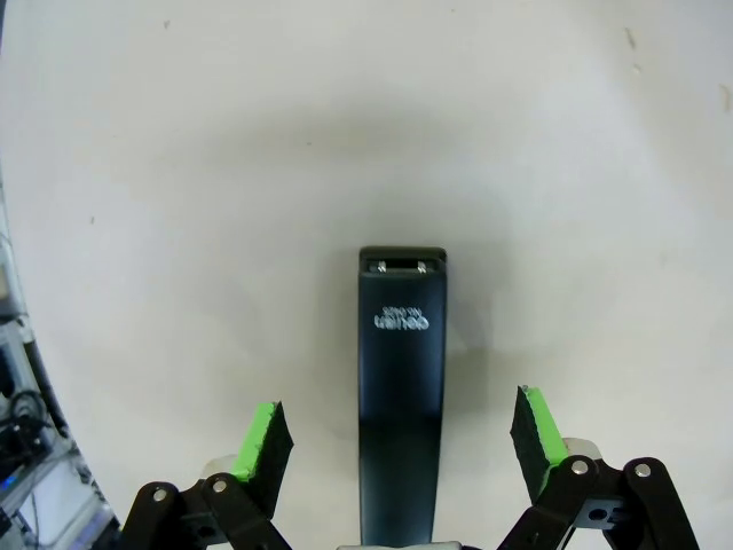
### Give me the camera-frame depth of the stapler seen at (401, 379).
0.133 meters.

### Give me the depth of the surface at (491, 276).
0.162 meters.

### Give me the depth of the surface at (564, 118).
0.141 meters.

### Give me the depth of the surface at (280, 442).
0.131 meters.

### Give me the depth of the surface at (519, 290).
0.163 meters.

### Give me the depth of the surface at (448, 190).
0.154 meters.

